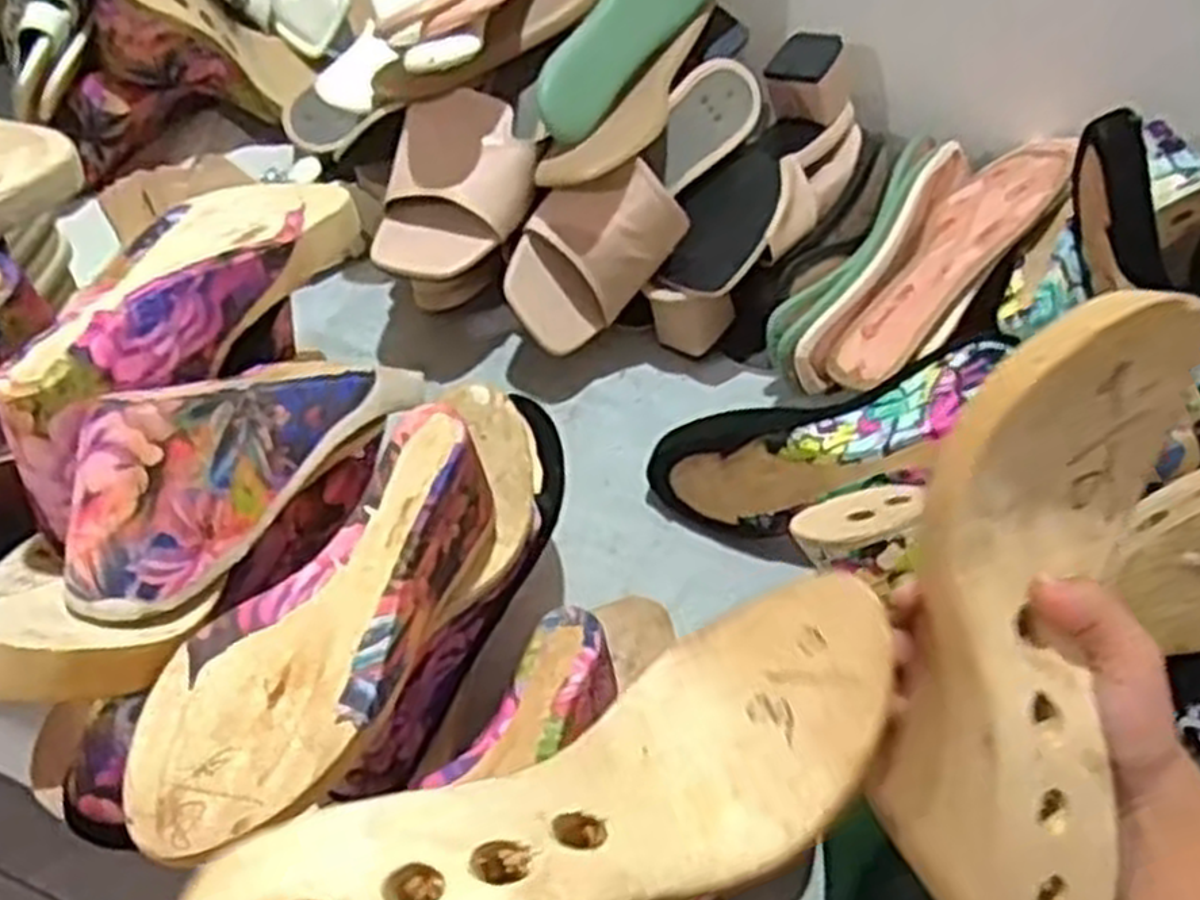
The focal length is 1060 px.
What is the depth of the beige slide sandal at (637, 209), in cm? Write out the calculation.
Edges: (745, 65), (525, 328)
Real size ~ 23.7 cm
Size in the image = sqrt((745 - 525)**2 + (328 - 65)**2) = 343 px
Distance = focal length * real size / size in the image = 1060 * 23.7 / 343 = 73.2 cm
